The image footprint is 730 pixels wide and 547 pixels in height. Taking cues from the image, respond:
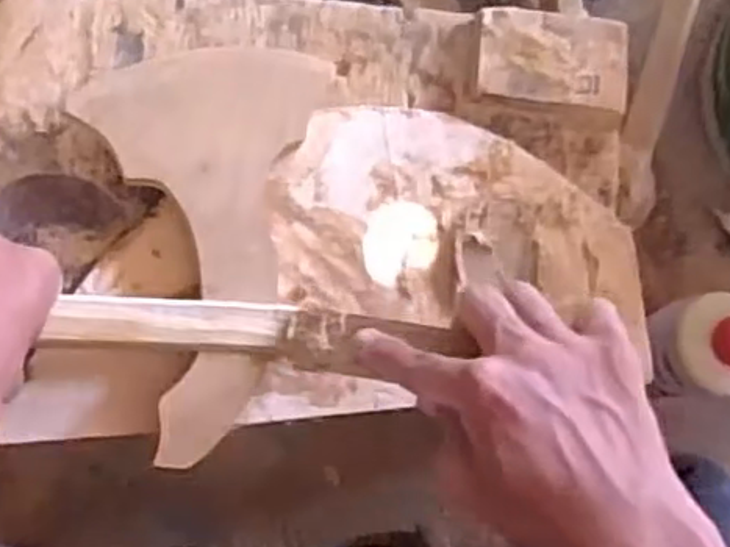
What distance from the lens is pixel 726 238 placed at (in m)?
0.814

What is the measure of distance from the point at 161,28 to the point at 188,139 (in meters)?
0.086

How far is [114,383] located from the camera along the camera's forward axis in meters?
0.523

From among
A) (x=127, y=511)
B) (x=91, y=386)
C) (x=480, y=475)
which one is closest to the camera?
(x=480, y=475)

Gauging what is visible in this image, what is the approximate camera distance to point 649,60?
0.772 meters

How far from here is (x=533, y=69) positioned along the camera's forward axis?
581mm

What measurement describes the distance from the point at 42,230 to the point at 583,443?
1.048 ft

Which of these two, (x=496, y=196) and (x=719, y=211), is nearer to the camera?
(x=496, y=196)

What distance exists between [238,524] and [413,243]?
288mm

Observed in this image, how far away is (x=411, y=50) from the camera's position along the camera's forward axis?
23.34 inches

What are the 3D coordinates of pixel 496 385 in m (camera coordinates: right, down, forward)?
(0.056, 0.048, 0.416)

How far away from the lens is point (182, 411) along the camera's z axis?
1.649ft

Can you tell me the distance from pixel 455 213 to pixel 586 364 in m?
0.164

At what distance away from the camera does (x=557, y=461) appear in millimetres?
405

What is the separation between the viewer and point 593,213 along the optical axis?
1.925 feet

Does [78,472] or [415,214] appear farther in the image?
[78,472]

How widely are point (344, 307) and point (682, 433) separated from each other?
39.5cm

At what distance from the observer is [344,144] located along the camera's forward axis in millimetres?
573

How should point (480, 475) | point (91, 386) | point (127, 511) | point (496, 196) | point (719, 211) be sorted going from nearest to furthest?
point (480, 475) → point (91, 386) → point (496, 196) → point (127, 511) → point (719, 211)

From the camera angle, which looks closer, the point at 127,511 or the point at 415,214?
the point at 415,214

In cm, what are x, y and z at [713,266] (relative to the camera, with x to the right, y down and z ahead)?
(29.3, -0.6, 82.1)

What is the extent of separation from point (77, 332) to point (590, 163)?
0.325m

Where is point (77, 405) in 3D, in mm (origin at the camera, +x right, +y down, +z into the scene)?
(-159, 73, 522)
